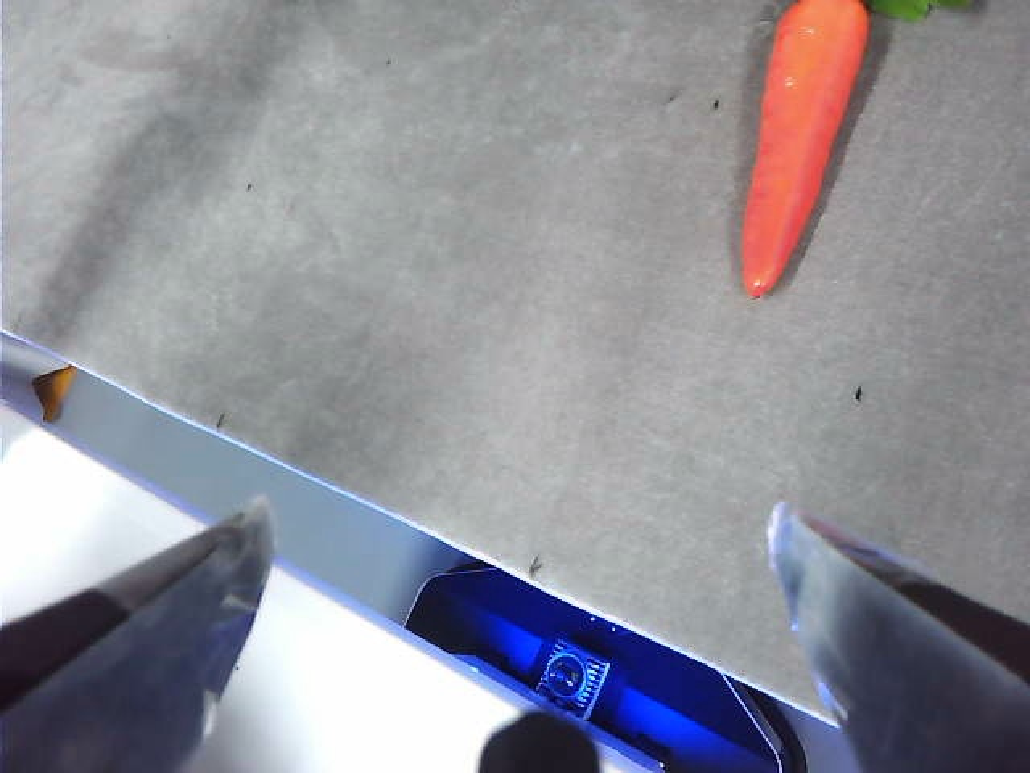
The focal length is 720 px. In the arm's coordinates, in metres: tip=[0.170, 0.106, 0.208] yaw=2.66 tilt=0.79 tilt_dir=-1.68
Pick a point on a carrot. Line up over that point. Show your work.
Carrot: at (821, 33)
Spot straight below the gripper: (683, 598)
Offset right in the image ≈ 0.083 m
Offset up in the image ≈ 0.234 m
Image right, in the arm's axes = (cos(yaw), sin(yaw)) = (cos(2.66), sin(2.66)) = (-0.886, 0.463)
Image up, in the arm's axes = (-sin(yaw), cos(yaw)) = (-0.463, -0.886)
Move = offset right * image right + offset up * image up = 0.083 * (-0.886, 0.463) + 0.234 * (-0.463, -0.886) = (-0.182, -0.169) m
Target = tip + move = (0.170, 0.106) + (-0.182, -0.169) = (-0.012, -0.063) m
Distance to move = sqrt((-0.182)^2 + (-0.169)^2) = 0.248 m
Already lined up (within 0.02 m)? 0.248 >= 0.02, so no
